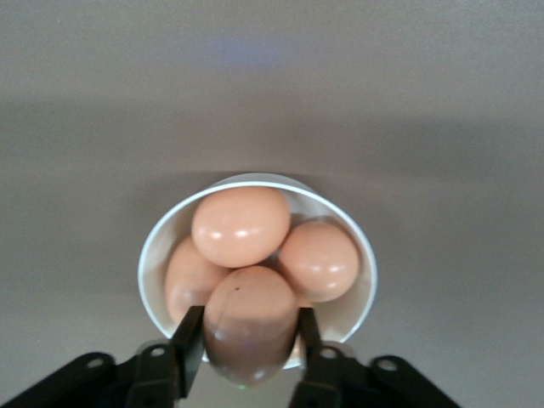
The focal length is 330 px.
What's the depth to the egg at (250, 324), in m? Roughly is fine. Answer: 0.13 m
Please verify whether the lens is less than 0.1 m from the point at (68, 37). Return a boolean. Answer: False
